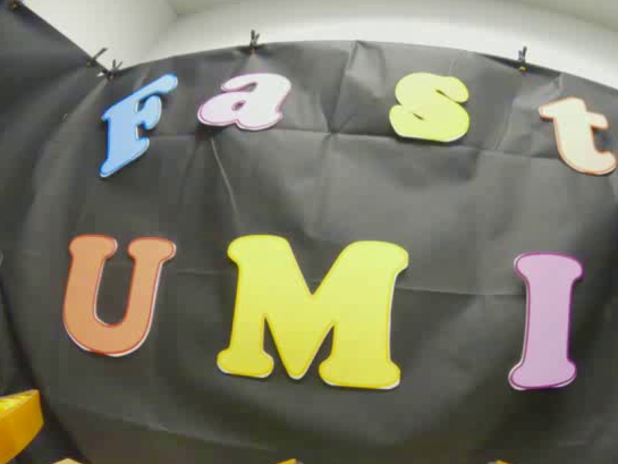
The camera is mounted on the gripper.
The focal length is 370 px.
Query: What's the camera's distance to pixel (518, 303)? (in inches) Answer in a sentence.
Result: The z-distance from the camera to pixel (518, 303) is 23.8 in.
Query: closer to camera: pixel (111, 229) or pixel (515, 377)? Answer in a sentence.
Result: Between pixel (111, 229) and pixel (515, 377), the one closer to the camera is pixel (515, 377).
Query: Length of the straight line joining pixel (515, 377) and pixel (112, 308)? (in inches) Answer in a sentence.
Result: In the real scene, pixel (515, 377) and pixel (112, 308) are separated by 34.1 in, point to point.
